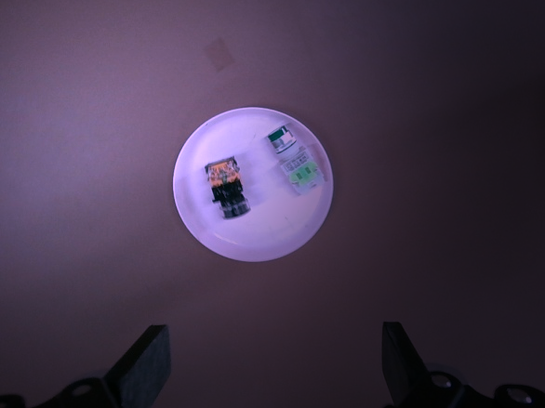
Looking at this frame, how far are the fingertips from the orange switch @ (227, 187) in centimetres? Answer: 26.4 cm
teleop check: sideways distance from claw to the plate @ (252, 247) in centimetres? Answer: left by 5.1 cm
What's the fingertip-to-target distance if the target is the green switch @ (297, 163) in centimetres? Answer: 26.0 cm
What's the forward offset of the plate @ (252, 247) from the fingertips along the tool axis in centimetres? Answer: 28.8 cm
